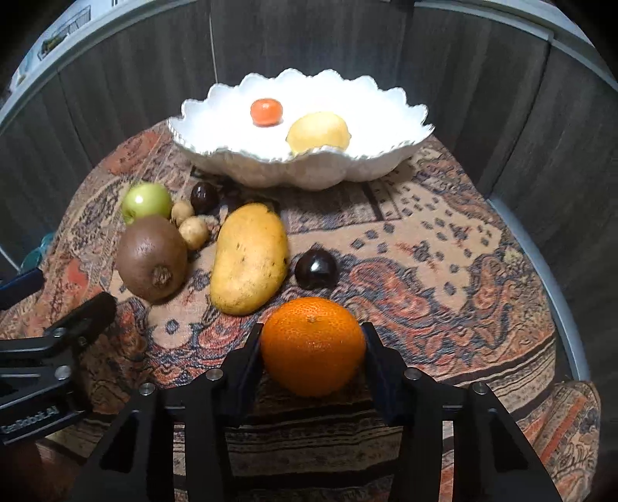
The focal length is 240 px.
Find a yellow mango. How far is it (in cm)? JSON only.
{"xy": [249, 258], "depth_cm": 13.3}
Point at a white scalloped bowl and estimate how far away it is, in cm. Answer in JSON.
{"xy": [247, 162], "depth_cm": 14.5}
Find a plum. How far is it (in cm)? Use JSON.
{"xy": [316, 269], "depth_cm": 14.6}
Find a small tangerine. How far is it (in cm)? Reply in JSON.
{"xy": [265, 112], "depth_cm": 25.9}
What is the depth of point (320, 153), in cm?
13.7
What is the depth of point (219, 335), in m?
0.136
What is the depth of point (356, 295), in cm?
15.4
